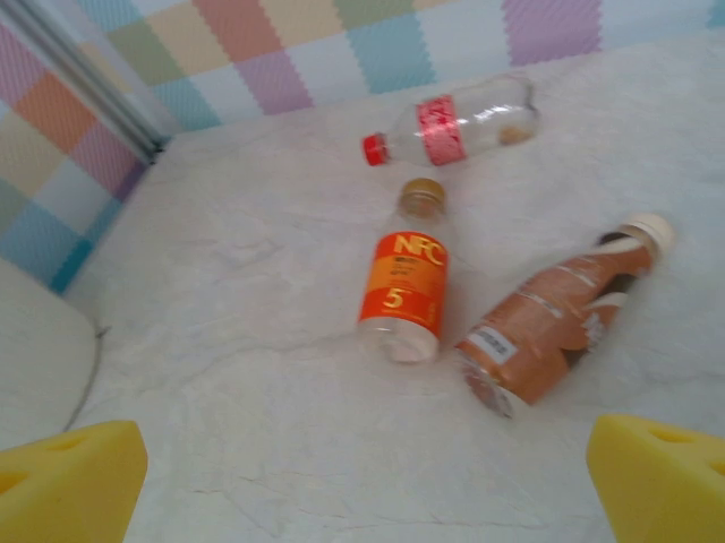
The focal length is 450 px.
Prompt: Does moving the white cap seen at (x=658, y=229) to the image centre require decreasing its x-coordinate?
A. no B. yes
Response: B. yes

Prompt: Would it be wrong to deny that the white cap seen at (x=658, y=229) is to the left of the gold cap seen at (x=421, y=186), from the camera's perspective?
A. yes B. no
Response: B. no

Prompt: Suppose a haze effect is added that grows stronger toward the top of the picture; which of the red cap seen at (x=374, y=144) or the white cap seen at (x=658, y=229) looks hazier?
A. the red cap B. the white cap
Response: A. the red cap

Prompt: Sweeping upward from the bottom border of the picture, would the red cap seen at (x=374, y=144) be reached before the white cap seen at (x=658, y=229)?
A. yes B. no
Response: B. no

